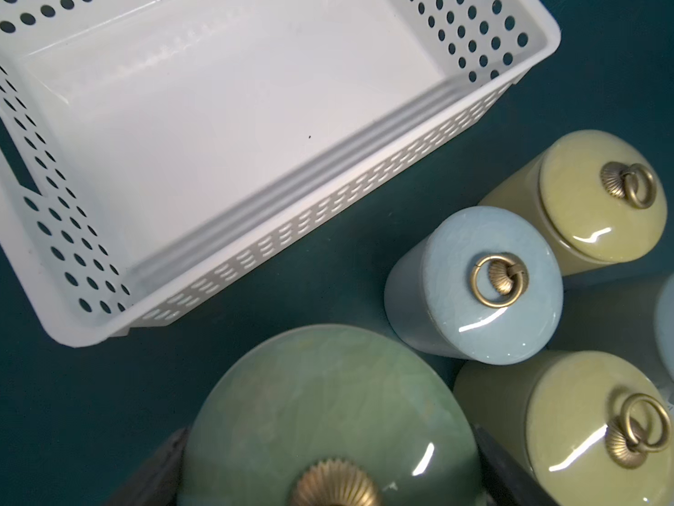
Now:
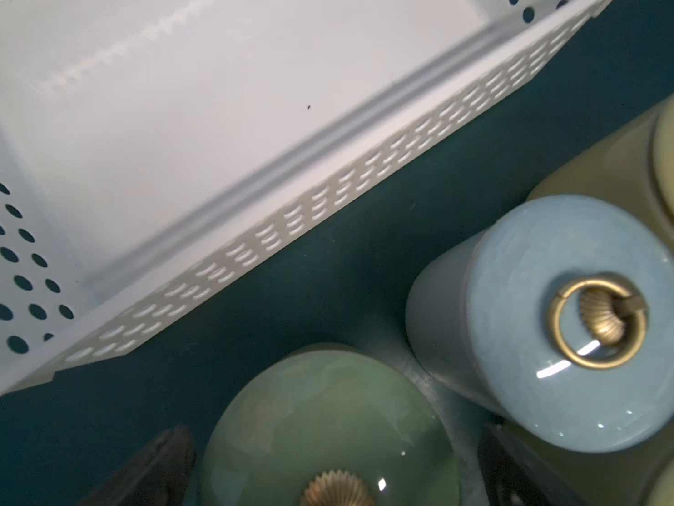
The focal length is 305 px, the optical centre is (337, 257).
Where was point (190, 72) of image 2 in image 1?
[217, 106]
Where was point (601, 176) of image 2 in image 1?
[514, 195]
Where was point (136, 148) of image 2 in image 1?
[173, 164]
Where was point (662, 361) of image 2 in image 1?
[537, 305]
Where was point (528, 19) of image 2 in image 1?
[472, 80]
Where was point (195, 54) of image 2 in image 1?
[220, 92]
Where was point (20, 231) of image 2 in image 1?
[88, 227]
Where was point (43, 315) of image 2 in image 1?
[113, 289]
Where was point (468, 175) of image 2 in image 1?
[430, 192]
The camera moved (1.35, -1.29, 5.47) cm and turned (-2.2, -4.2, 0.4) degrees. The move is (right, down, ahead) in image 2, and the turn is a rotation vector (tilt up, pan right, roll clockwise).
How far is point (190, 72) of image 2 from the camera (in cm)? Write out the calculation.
In image 1: (217, 106)
Lens distortion: small, but non-square pixels can throw off triangulation
Depth by eye ≈ 19.4 cm
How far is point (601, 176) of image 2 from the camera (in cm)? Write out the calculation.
In image 1: (514, 195)
Lens distortion: small
Without the rotation = (514, 195) rotated by (2.2, 4.2, -0.4) degrees = (547, 178)
Shift in x = 547 - 601 = -54 px
Pixels from centre = 547 - 337 = 210 px
Depth = (focal length · move right - pixels from centre · move ahead) / shift = (305 · 1.35 - 210 · 5.47) / (-54) = (411.75 - 1148.7) / (-54) = -736.95 / (-54) = 13.6 cm
